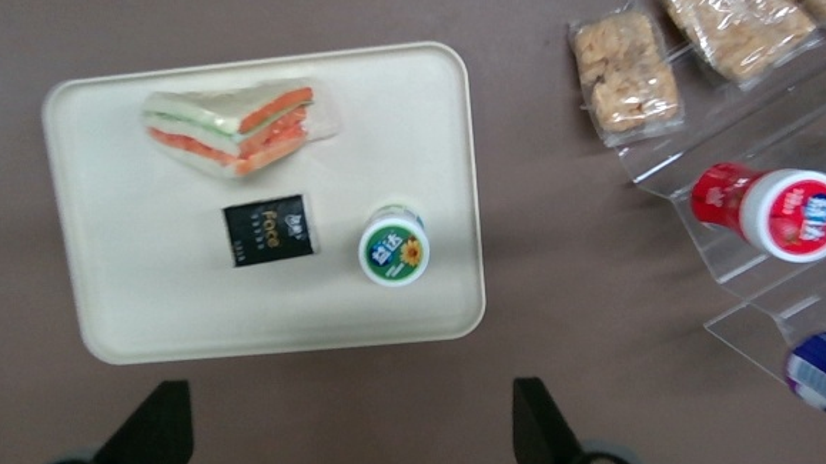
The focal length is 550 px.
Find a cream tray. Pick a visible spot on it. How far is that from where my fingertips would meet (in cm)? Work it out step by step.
Where the fingertips would meet: at (357, 384), depth ≈ 15.5 cm
Cream tray: at (144, 279), depth ≈ 51.3 cm
Forward = object depth − fingertip depth = 51.3 − 15.5 = 35.8 cm
Right of the fingertips ≈ -22.2 cm
Down from the fingertips ≈ 2.5 cm
Total distance = √(forward² + right² + down²) = √(35.8² + (-22.2)² + 2.5²) = 42.2 cm
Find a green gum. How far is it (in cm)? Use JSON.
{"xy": [391, 246], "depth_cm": 42.1}
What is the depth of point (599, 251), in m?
0.497
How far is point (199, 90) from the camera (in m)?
0.486
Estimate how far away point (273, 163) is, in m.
0.495
